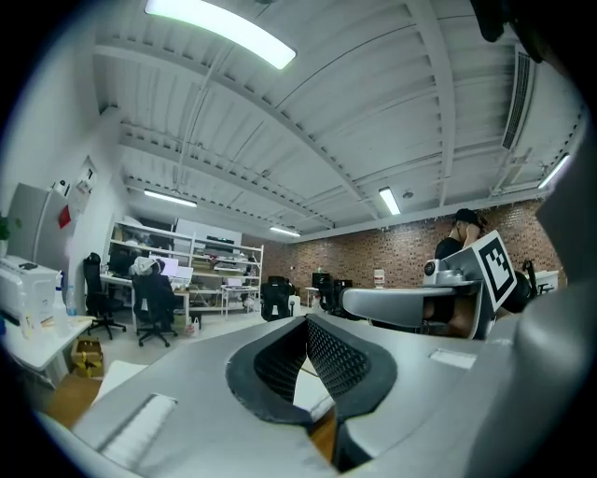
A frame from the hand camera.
The estimated depth of the point at (x=312, y=275) from the camera is 4.29 metres.
A string stretched from the point at (x=262, y=188) to the point at (x=368, y=268) would measure 3.31 metres.
From where the picture was taken, the point at (x=403, y=182) is about 2.26 metres away.
Comparing the point at (x=368, y=268) and the point at (x=262, y=188), the smaller distance from the camera belongs to the point at (x=262, y=188).
The range from the camera to the point at (x=219, y=214) is 3.81 metres.
When the point at (x=358, y=280) and the point at (x=402, y=157) are compared by distance to the camera, the closer is the point at (x=402, y=157).
The real-world distance between the point at (x=312, y=275) and the point at (x=402, y=157) is approximately 3.70 metres.
Between the point at (x=219, y=214) and the point at (x=358, y=280), the distance is 4.46 metres.
